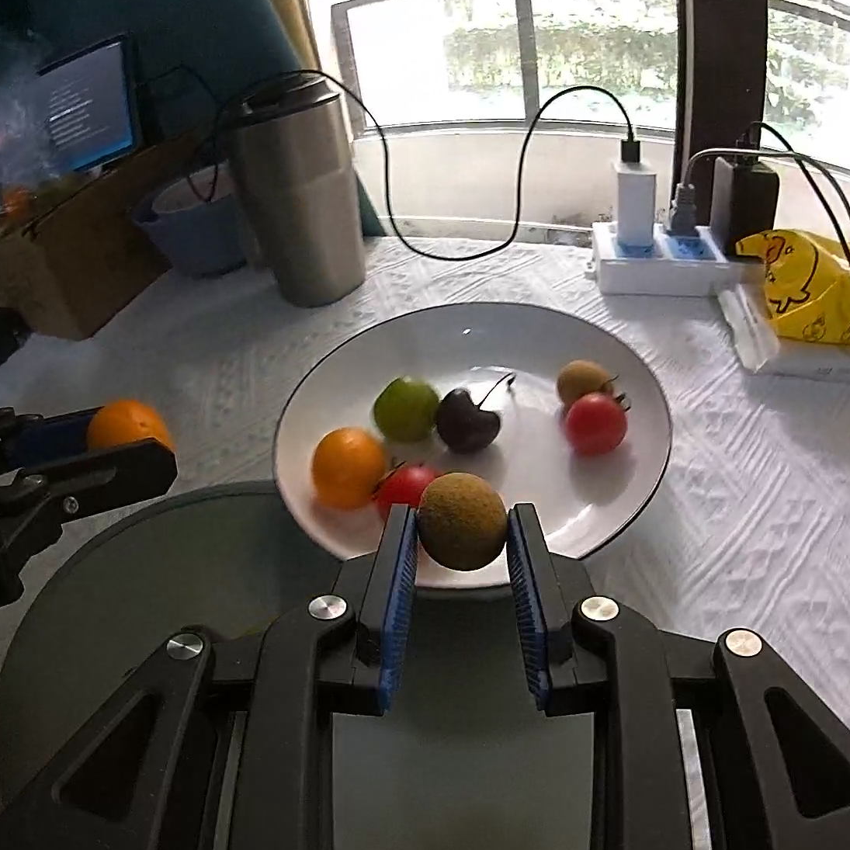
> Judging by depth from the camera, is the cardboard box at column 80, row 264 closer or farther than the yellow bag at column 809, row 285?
Farther.
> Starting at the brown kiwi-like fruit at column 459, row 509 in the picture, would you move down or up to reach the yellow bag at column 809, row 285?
Up.
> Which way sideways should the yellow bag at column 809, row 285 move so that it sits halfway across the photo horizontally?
Left.
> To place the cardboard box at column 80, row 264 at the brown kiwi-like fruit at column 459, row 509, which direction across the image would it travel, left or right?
Right.
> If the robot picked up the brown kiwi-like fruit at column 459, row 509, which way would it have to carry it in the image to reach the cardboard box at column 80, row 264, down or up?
Up.
